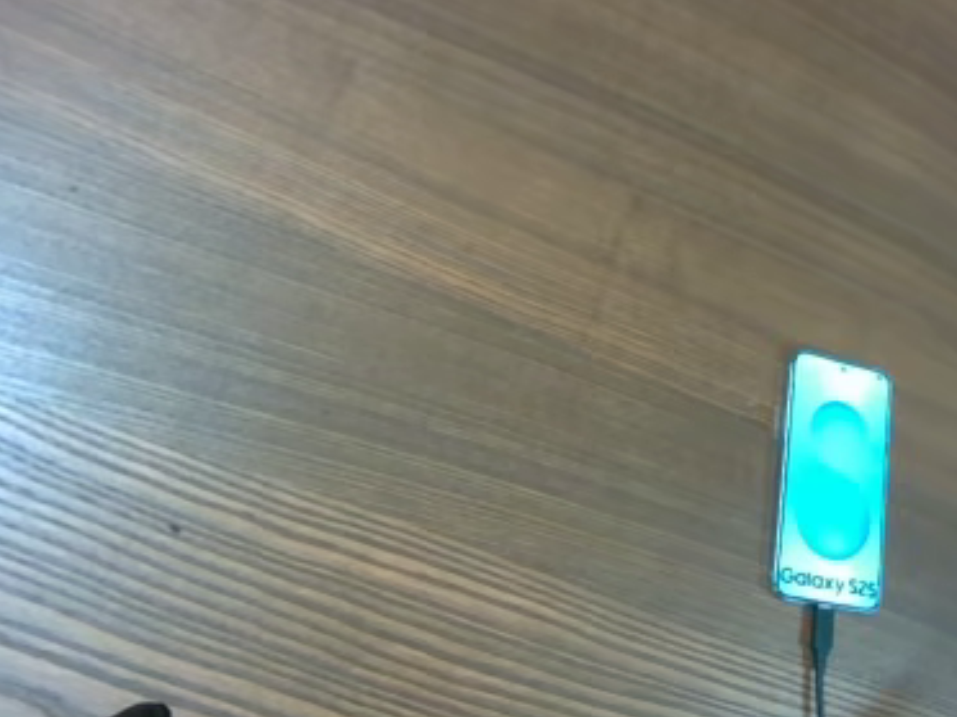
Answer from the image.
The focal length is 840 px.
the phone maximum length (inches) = 5.6
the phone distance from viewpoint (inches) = 19.4
